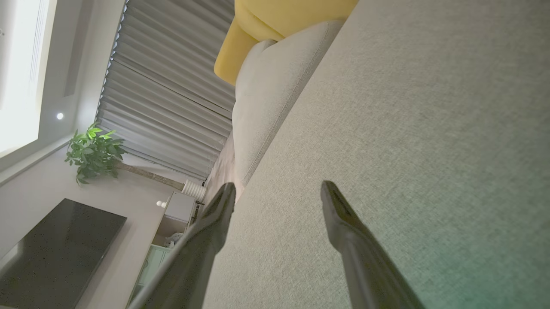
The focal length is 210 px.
**which of the point at [397, 190] and the point at [52, 180] does the camera see from farther away
Return JSON.**
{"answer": "point at [52, 180]"}

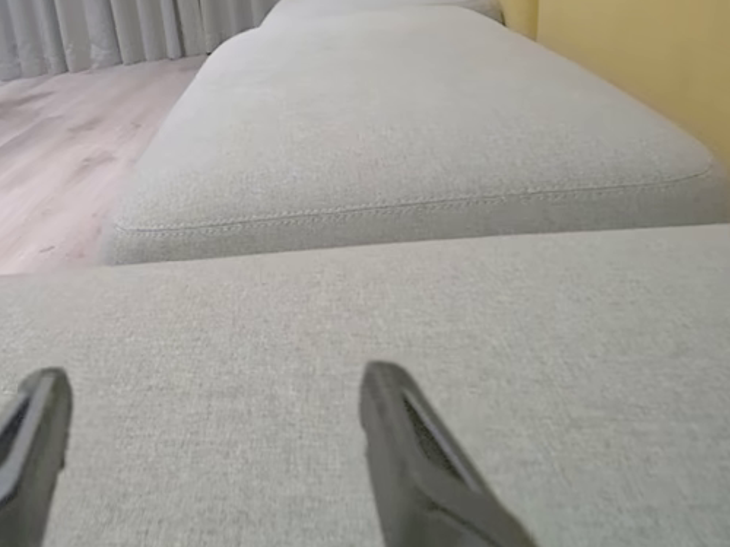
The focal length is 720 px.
**which of the point at [694, 512] and the point at [120, 140] does the camera see from farther away
Return JSON.**
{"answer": "point at [120, 140]"}

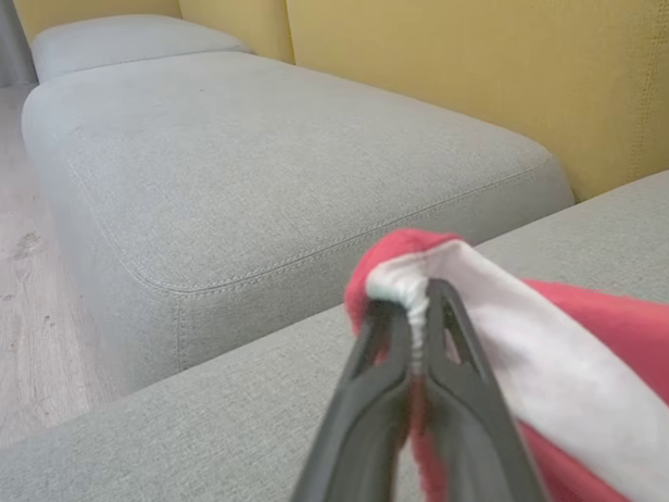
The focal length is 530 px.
**which of the point at [429, 190] and the point at [235, 296] does the camera see from farther away
Return JSON.**
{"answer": "point at [429, 190]"}

